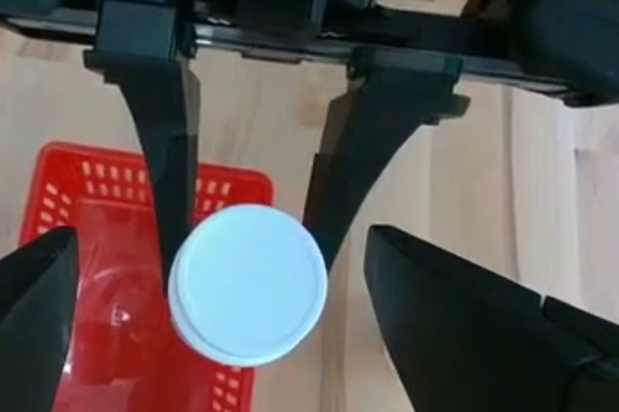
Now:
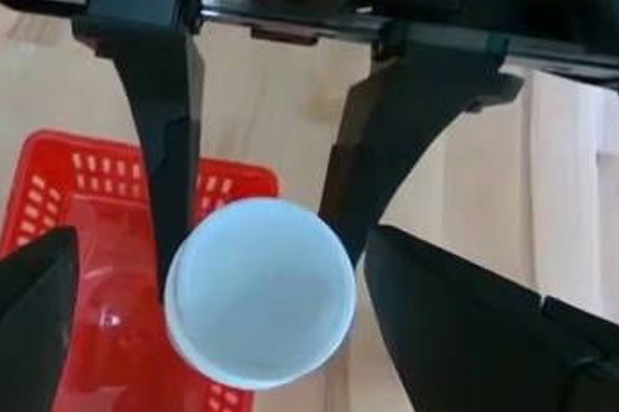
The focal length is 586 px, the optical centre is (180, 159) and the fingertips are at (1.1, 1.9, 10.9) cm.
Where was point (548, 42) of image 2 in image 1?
[497, 61]
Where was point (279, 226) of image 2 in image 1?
[265, 231]
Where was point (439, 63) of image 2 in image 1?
[400, 84]
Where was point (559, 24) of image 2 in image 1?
[502, 49]
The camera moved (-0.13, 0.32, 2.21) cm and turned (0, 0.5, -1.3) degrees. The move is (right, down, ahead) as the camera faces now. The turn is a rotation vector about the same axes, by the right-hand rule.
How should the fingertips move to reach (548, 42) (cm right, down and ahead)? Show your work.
Match in image 1: (497, 61)
Lens distortion: small
Corrected for the turn = (497, 61) rotated by (0, -0.5, 1.3) degrees = (493, 69)
Parallax in x = 493 - 548 = -55 px
Pixels from centre = 493 - 180 = 313 px
Depth = (focal length * move right - pixels from centre * move ahead) / parallax = (586 * (-0.13) - 313 * 2.21) / (-55) = (-76.18 - 691.73) / (-55) = -767.91 / (-55) = 14.0 cm
Right of the camera = (x - centre x) * depth / focal length = (548 - 180) * 14.0 / 586 = 8.8 cm
Down from the camera = (y - centre y) * depth / focal length = (42 - 159) * 14.0 / 586 = -2.8 cm
From the fingertips = (right, down, depth) - fingertips = (8.8, -2.8, 14.0) - (1.1, 1.9, 10.9) = (7.7, -4.7, 3.1) cm
Between the fingers? no
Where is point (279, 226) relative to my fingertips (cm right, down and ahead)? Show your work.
Match in image 1: (265, 231)
Lens distortion: small
Corrected for the turn = (265, 231) rotated by (0, -0.5, 1.3) degrees = (258, 233)
Parallax in x = 258 - 279 = -21 px
Pixels from centre = 258 - 180 = 78 px
Depth = (focal length * move right - pixels from centre * move ahead) / parallax = (586 * (-0.13) - 78 * 2.21) / (-21) = (-76.18 - 172.38) / (-21) = -248.56 / (-21) = 11.8 cm
Right of the camera = (x - centre x) * depth / focal length = (279 - 180) * 11.8 / 586 = 2.0 cm
Down from the camera = (y - centre y) * depth / focal length = (226 - 159) * 11.8 / 586 = 1.3 cm
From the fingertips = (right, down, depth) - fingertips = (2.0, 1.3, 11.8) - (1.1, 1.9, 10.9) = (0.9, -0.6, 0.9) cm
Between the fingers? maybe
